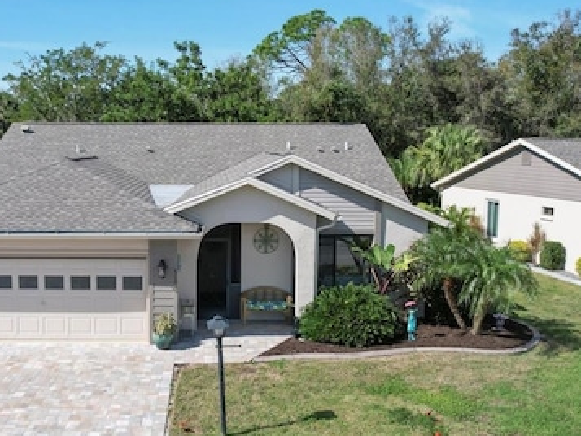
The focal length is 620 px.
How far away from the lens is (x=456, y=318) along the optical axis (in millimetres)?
15333

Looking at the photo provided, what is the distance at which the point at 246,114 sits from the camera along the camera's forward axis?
3735 cm

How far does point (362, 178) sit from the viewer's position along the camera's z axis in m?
19.7

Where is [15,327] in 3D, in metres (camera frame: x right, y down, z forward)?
(-6.31, 2.53, 13.81)

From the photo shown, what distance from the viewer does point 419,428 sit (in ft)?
34.0

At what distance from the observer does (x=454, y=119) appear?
132ft

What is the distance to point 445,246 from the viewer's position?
1492 centimetres

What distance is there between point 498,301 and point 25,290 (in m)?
10.6

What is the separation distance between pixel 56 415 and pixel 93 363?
2.56m

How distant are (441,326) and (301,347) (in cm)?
400

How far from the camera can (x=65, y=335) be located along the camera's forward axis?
549 inches

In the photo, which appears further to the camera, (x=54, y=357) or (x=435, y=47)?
(x=435, y=47)

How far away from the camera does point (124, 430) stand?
32.0 feet

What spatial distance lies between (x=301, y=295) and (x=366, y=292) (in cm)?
150

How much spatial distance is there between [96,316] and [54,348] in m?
1.16

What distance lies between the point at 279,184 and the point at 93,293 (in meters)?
5.36

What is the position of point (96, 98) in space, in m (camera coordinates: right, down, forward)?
(-13.09, -8.10, 40.78)

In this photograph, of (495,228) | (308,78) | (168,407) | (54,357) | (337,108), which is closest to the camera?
(168,407)

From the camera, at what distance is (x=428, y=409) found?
36.8ft

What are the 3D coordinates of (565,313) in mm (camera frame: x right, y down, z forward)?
(7540, 2611, 18510)

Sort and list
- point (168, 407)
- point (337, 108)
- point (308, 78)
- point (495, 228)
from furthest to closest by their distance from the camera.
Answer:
point (308, 78), point (337, 108), point (495, 228), point (168, 407)

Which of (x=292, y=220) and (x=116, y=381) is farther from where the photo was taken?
(x=292, y=220)

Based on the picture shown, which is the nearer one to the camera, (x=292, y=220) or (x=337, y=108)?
(x=292, y=220)
